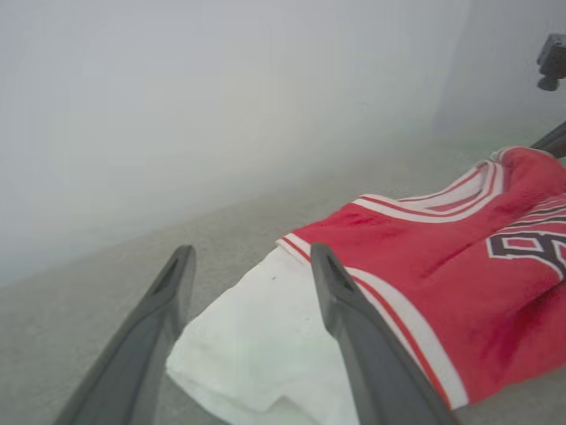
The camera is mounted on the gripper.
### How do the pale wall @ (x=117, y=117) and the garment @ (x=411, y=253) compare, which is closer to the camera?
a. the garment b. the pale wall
a

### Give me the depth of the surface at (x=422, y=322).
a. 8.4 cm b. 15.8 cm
b

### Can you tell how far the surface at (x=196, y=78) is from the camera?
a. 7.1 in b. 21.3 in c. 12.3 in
c

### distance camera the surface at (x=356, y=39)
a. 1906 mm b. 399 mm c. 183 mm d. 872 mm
b

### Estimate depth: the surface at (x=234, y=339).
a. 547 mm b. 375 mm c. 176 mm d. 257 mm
c

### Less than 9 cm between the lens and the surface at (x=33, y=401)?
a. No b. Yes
a

